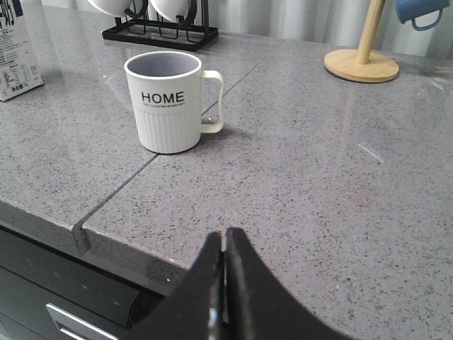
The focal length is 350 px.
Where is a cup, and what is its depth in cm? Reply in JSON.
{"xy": [164, 79], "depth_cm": 35.0}
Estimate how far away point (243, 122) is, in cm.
47.1
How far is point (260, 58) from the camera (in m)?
0.67
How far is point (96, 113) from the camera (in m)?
0.49
